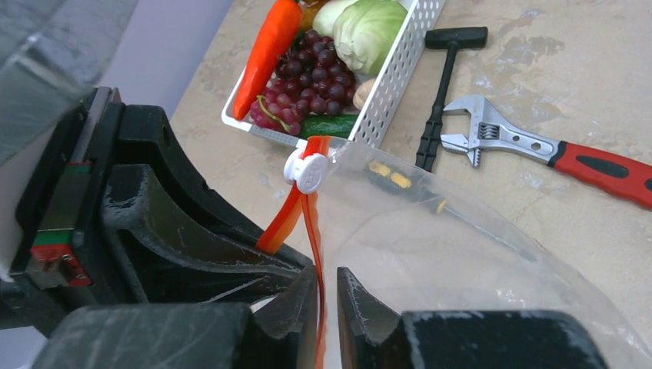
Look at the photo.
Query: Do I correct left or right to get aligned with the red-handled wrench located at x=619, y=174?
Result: right
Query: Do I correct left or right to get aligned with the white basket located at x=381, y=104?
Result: right
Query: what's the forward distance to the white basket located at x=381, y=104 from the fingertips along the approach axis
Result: around 0.268 m
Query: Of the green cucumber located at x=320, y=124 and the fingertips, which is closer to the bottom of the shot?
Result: the fingertips
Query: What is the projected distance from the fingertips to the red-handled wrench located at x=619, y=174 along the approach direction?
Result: around 0.140 m
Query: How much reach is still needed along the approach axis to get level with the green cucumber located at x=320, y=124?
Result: around 0.284 m
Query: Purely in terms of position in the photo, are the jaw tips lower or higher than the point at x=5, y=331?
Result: higher
